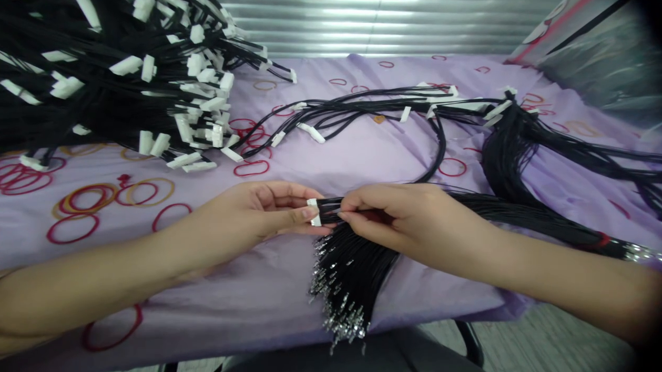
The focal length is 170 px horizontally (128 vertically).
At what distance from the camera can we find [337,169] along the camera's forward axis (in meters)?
0.20

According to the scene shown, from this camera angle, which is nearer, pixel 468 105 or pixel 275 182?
pixel 275 182

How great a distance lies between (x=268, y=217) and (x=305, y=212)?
0.108ft

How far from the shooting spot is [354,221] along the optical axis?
0.14 m

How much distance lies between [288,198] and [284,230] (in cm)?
3.9

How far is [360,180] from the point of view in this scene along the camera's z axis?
19.7 centimetres

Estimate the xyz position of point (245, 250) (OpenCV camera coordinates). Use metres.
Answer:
(-0.054, 0.054, 0.100)

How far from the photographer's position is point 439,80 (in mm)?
357

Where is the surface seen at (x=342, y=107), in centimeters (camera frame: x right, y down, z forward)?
(1.9, -17.0, 27.2)

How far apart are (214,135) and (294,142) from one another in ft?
0.31

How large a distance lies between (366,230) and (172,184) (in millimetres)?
213

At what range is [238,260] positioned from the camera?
0.453 feet

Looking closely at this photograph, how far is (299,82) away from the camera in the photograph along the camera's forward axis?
31.2 cm

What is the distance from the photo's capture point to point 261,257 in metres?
0.14

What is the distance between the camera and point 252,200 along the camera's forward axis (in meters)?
0.12

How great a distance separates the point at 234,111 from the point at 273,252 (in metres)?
0.28

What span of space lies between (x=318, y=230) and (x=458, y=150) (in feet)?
0.77

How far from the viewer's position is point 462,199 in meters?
0.19

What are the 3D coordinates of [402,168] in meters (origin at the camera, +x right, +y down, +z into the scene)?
(0.090, -0.030, 0.217)
